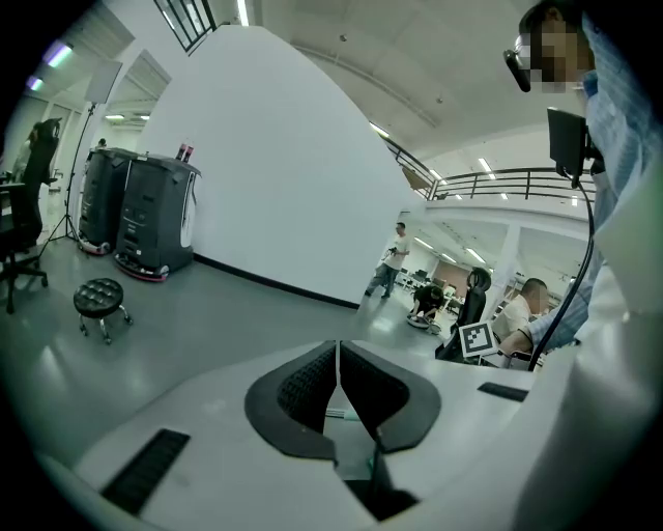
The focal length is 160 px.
[INFO] viewer distance to the tall white wall seen at (281, 177): 1.58 metres
[INFO] nearer of the surface at (375, 243) and the surface at (230, 210): the surface at (230, 210)
[INFO] the surface at (244, 138) camera distance: 1.34 metres
[INFO] the surface at (244, 138) ↔ the tall white wall seen at (281, 177) distance: 0.65 metres
[INFO] the surface at (416, 211) depth from viewpoint: 3.72 metres
[INFO] sensor-to-surface at (299, 227) distance: 1.79 metres
[INFO] the surface at (299, 227) → the surface at (375, 243) length: 1.01 metres
[INFO] range to the surface at (221, 286): 1.41 metres
